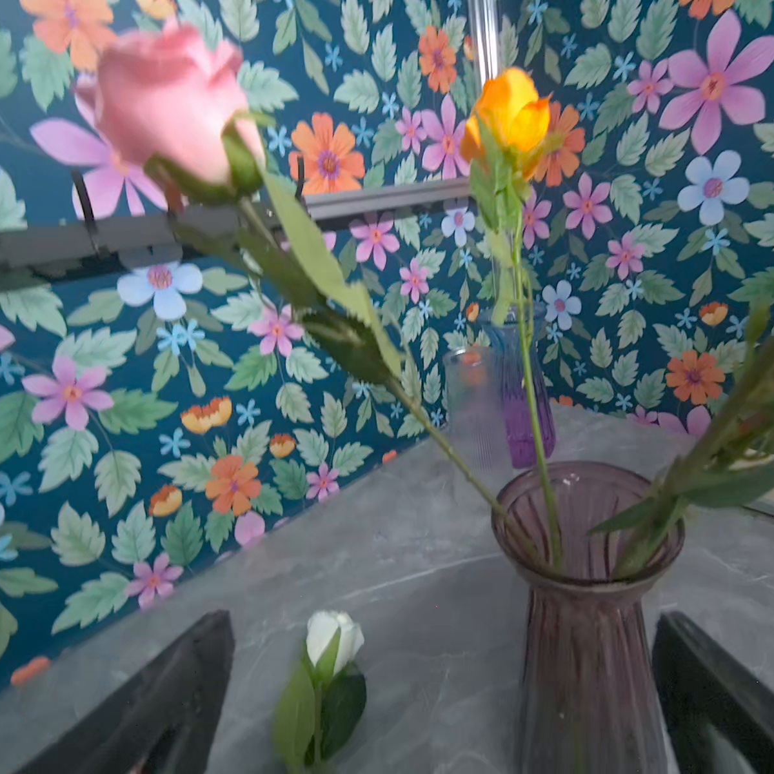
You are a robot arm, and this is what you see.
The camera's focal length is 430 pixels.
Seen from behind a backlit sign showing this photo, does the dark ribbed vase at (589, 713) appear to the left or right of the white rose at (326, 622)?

Left

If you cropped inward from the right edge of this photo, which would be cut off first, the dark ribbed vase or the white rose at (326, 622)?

The dark ribbed vase

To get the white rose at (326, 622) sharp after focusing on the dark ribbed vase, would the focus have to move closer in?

No

